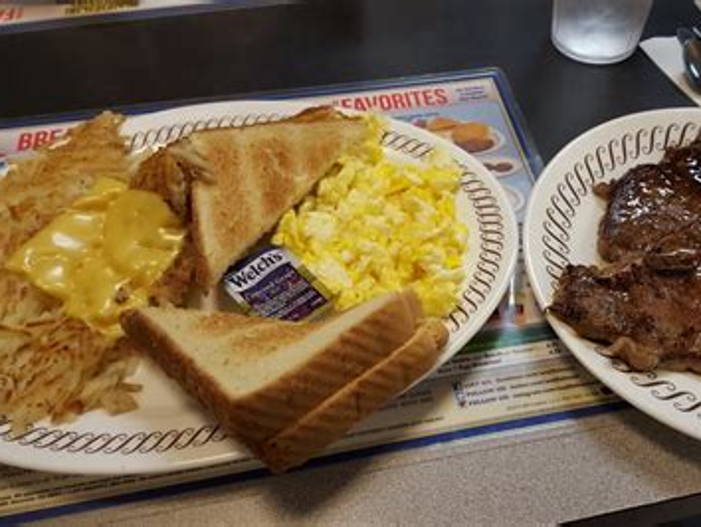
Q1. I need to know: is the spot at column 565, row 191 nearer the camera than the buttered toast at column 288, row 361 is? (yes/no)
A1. No

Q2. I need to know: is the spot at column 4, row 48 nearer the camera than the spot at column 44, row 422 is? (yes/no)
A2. No

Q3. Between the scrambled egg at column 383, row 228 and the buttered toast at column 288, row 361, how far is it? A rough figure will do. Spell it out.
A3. Eighty-seven millimetres

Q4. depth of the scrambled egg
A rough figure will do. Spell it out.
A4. Four hundred sixty-eight millimetres

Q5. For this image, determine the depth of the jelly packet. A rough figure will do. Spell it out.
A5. Four hundred fifty-six millimetres

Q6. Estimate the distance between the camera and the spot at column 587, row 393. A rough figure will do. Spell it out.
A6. Four hundred fifty-five millimetres

